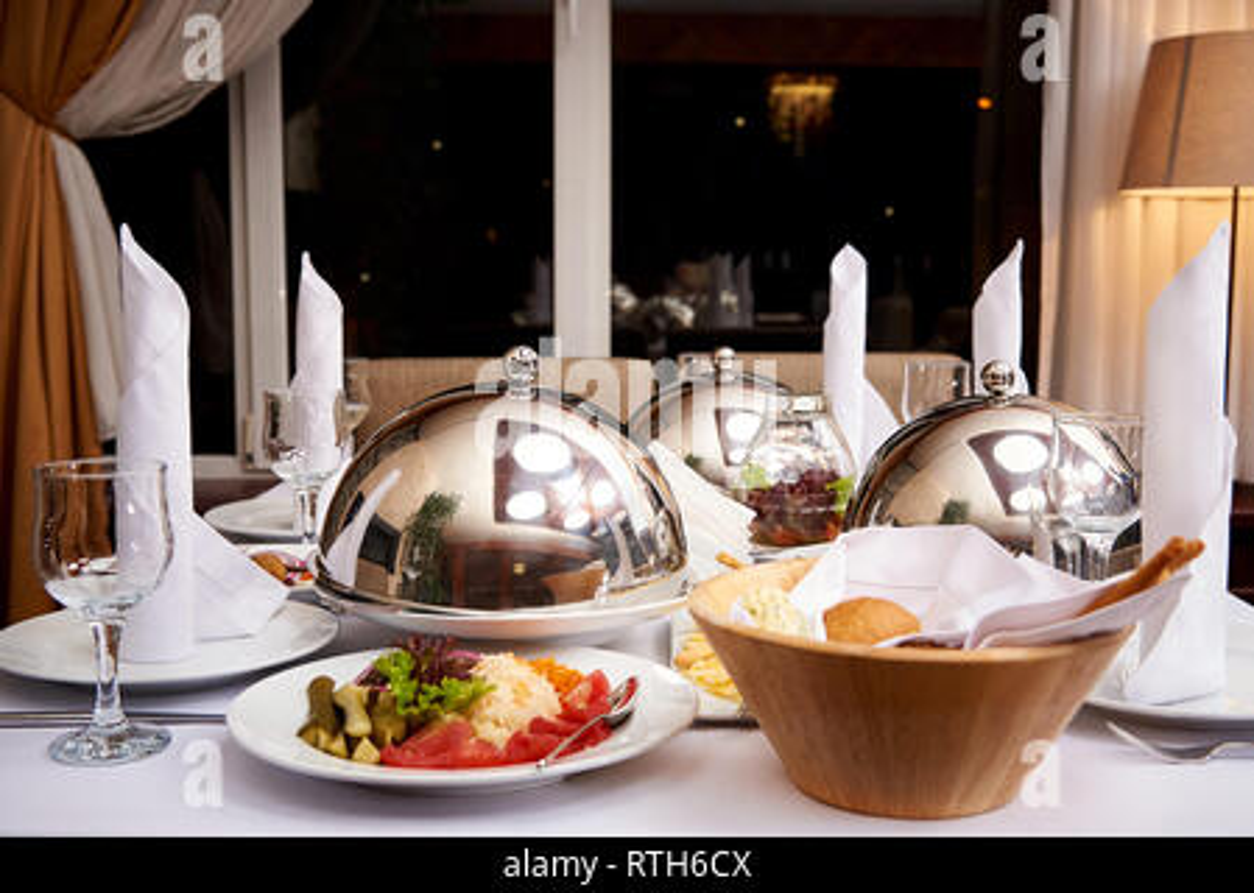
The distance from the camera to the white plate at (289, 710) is 116.8 cm.
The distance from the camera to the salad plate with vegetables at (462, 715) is 112.3 cm.
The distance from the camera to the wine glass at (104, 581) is 117.4 cm.
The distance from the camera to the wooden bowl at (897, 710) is 101.6 cm.
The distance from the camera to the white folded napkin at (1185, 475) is 121.7 cm.
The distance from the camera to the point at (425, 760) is 108.6 cm.
